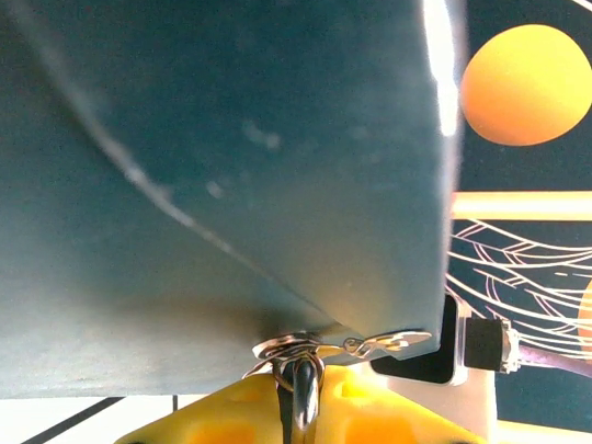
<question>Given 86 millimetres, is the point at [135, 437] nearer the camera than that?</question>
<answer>Yep.</answer>
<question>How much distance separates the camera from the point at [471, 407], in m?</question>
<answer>0.192 metres.</answer>
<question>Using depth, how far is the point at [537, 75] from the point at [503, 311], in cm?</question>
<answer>35.4 centimetres.</answer>
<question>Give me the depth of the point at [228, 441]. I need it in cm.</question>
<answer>7.0 centimetres.</answer>
